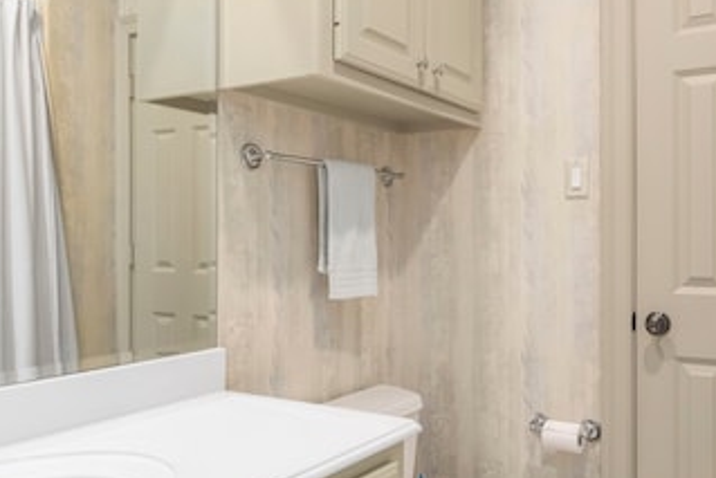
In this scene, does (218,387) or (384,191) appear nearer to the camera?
(218,387)

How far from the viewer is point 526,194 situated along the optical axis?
199 centimetres

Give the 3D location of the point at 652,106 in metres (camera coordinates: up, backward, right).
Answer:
(0.37, -1.77, 0.83)

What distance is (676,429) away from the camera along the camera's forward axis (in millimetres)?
1733

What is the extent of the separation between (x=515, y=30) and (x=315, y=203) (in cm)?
83

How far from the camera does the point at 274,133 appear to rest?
1.75 meters

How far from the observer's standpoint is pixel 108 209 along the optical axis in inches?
55.7

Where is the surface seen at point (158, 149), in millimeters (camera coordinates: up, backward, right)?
(193, -1500, -418)

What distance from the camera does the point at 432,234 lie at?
7.16 feet

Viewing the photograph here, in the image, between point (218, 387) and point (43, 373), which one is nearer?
point (43, 373)

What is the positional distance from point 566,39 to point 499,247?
0.66 metres

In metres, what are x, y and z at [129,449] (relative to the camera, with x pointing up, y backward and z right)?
(-0.34, -1.14, -0.36)

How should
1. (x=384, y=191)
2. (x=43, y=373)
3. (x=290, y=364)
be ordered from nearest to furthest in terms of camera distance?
(x=43, y=373) → (x=290, y=364) → (x=384, y=191)

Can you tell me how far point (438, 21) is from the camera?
180 centimetres

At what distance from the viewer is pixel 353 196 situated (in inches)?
74.3

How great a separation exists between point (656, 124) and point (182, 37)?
1.24 m

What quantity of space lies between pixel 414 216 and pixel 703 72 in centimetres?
99

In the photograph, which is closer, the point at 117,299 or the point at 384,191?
the point at 117,299

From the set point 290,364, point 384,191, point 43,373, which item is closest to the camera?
point 43,373

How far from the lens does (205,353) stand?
1.56m

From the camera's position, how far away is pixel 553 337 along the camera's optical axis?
1.94 metres

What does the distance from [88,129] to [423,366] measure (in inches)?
50.4

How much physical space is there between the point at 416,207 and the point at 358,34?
815 mm
